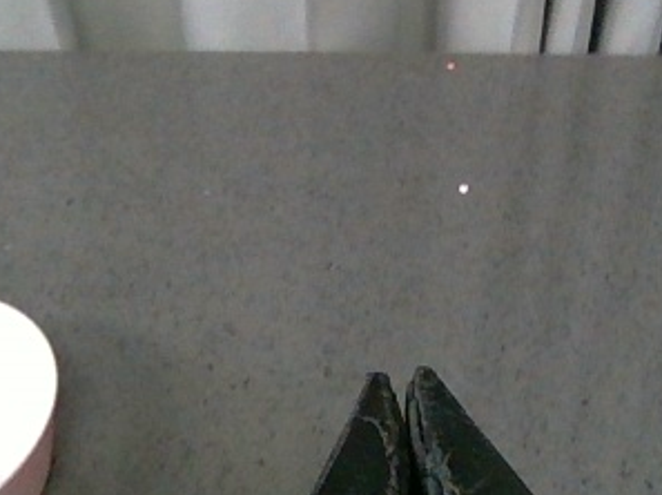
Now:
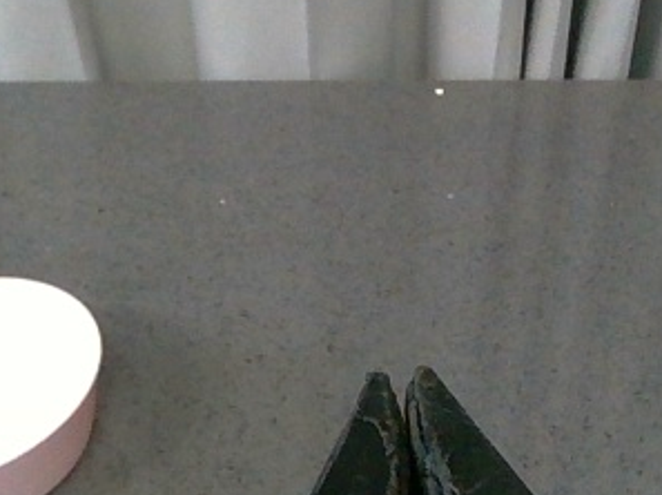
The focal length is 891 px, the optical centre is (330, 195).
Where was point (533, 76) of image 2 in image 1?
[555, 50]
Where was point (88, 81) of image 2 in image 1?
[61, 50]
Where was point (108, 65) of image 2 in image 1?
[84, 33]
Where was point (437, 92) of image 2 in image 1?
[449, 67]
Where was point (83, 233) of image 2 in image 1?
[50, 228]
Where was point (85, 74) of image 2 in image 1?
[59, 42]
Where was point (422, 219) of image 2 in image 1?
[432, 216]
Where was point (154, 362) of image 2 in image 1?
[125, 387]
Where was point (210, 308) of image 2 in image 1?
[191, 321]
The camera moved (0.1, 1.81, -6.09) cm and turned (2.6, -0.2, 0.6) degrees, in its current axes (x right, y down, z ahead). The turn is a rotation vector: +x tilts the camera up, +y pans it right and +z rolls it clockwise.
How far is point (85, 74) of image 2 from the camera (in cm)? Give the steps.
Match in image 1: (59, 42)
Lens distortion: small
Corrected for the turn = (59, 42) rotated by (-2.6, 0.2, -0.6) degrees = (63, 86)
Parallax in x = 63 − 85 = -22 px
Pixels from centre = 63 − 330 = -267 px
Depth = (focal length × move right − pixels from centre × move ahead) ÷ parallax = (891 × 0.1 − (-267) × (-6.09)) ÷ (-22) = (89.1 − 1626.03) ÷ (-22) = -1536.93 ÷ (-22) = 69.9 cm
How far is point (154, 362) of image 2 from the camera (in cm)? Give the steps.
Match in image 1: (125, 387)
Lens distortion: small
Corrected for the turn = (125, 387) rotated by (-2.6, 0.2, -0.6) degrees = (128, 432)
Parallax in y = 432 − 362 = 70 px
Pixels from centre = 432 − 195 = 237 px
Depth = (focal length × move down − pixels from centre × move ahead) ÷ parallax = (891 × 1.81 − 237 × (-6.09)) ÷ 70 = (1612.71 − (-1443.33)) ÷ 70 = 3056.04 ÷ 70 = 43.7 cm
